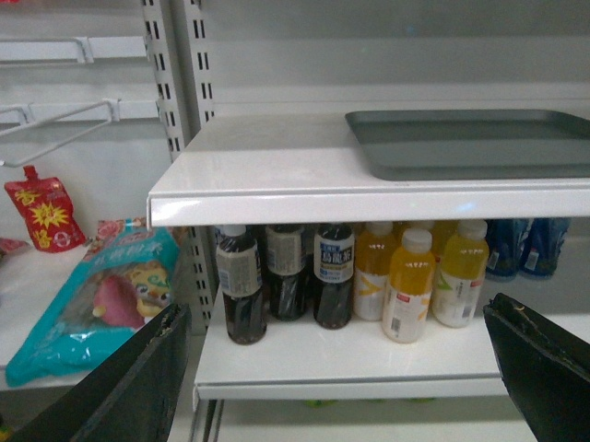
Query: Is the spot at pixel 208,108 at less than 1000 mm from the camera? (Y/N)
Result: Y.
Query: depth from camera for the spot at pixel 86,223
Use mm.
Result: About 763 mm.
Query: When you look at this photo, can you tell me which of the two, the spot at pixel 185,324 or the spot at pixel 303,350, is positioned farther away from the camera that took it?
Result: The spot at pixel 303,350.
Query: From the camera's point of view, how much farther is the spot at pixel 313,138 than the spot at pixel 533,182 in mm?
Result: About 155 mm.
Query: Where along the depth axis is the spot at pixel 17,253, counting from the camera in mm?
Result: About 730 mm.
